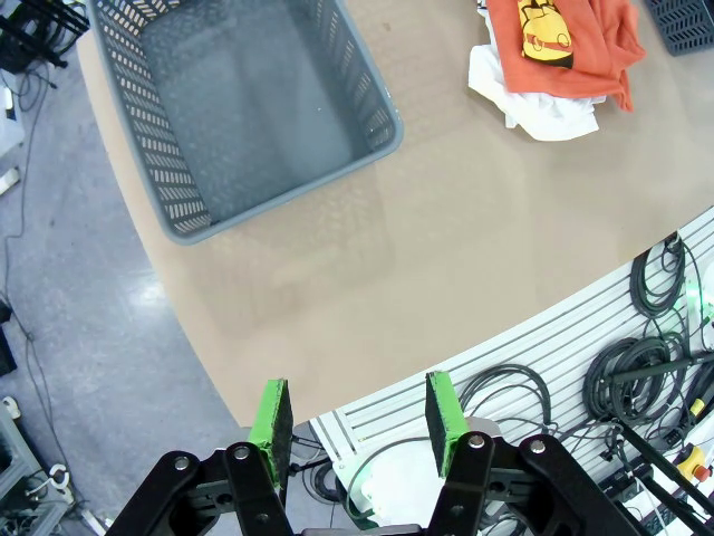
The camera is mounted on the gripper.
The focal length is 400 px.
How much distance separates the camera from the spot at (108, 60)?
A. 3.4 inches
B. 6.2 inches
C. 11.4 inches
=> C. 11.4 inches
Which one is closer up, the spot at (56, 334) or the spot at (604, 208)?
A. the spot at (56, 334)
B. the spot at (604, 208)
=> B. the spot at (604, 208)
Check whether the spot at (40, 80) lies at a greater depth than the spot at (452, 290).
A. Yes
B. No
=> A. Yes
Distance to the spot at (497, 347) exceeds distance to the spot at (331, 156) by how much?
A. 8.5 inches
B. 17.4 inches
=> A. 8.5 inches
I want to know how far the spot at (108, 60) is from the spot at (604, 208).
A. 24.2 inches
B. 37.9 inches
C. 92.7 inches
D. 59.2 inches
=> A. 24.2 inches
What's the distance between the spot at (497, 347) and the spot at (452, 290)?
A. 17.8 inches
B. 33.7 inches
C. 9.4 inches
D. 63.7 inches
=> C. 9.4 inches
